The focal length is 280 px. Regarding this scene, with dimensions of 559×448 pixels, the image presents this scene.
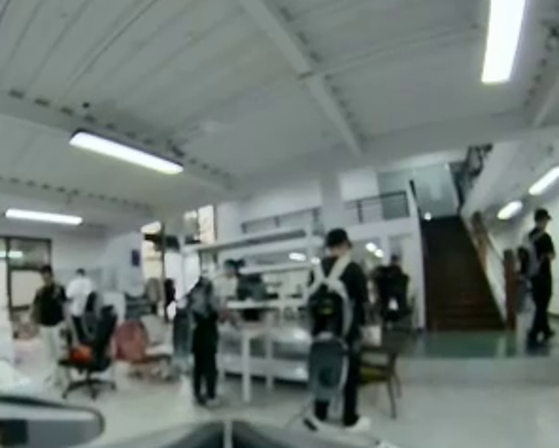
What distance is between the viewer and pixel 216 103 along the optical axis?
2.576 m

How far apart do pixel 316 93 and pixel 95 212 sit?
12.887 ft

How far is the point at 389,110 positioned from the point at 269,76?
1357 millimetres

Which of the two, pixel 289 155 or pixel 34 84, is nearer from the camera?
pixel 34 84

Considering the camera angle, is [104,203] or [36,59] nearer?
[36,59]

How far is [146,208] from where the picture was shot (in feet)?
15.794

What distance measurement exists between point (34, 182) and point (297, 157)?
3748mm

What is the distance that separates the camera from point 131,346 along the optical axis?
327.8cm

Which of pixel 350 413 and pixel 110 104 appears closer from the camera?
pixel 350 413

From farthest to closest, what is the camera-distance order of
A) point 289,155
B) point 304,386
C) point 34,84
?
point 289,155
point 304,386
point 34,84

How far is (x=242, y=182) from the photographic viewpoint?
4280mm

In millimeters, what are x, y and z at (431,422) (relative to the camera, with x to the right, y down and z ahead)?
(1317, 1527, 1870)

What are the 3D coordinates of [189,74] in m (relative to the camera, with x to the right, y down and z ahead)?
(-0.679, -1.233, 2.162)

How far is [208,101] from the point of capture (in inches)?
99.74

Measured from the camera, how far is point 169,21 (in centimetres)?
163.5

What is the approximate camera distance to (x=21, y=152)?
2458 millimetres

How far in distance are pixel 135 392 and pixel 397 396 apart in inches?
116.48

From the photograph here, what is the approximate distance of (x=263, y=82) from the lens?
2.399 meters

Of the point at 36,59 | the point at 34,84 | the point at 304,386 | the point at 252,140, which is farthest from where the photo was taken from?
the point at 252,140

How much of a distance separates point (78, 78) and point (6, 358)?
470.4 centimetres

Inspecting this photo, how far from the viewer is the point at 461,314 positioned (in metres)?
4.479

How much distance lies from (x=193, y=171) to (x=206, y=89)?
142.0 cm

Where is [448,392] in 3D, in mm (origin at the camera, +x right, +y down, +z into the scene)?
(1817, 1617, 2444)
